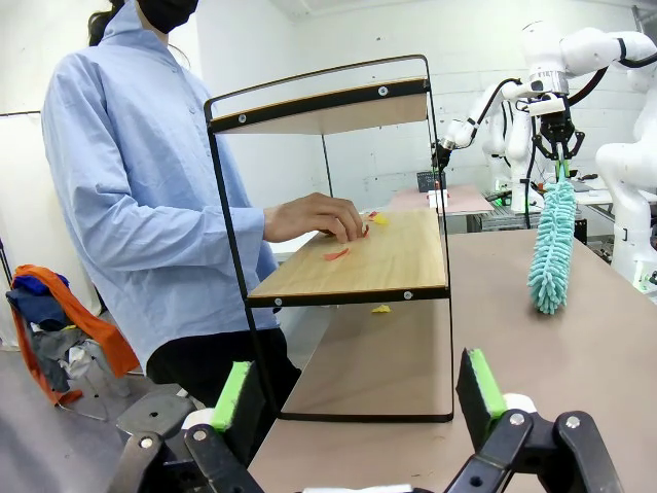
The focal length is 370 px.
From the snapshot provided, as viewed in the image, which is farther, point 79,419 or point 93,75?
point 79,419

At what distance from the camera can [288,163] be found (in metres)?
2.889

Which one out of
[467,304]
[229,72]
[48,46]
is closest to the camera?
[467,304]

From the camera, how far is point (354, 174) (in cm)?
354.7

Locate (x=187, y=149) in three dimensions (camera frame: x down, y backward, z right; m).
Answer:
(-0.152, -0.544, -0.221)

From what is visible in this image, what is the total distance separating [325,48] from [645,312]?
3479 mm

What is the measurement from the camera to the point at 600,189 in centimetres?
191.9

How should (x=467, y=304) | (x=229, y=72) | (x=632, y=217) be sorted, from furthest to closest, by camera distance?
(x=229, y=72) > (x=632, y=217) > (x=467, y=304)

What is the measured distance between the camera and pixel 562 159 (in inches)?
27.16

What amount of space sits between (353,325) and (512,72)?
3.399 meters

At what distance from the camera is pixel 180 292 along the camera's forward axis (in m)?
0.523

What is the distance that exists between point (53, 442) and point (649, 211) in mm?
2724

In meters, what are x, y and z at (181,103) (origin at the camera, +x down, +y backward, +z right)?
(-0.245, -0.572, -0.251)

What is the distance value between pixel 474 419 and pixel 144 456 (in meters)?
0.103

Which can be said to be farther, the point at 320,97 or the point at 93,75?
the point at 93,75

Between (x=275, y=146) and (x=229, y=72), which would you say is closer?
(x=229, y=72)

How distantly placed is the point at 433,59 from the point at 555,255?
124.41 inches

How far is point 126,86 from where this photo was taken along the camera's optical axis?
464mm

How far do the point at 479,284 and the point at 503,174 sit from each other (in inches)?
85.76

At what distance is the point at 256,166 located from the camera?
2360 mm

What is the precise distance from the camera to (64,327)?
1.659 meters

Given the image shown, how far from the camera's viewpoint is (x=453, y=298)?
65.5cm

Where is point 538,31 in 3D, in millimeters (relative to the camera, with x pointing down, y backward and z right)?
(-472, -626, 458)
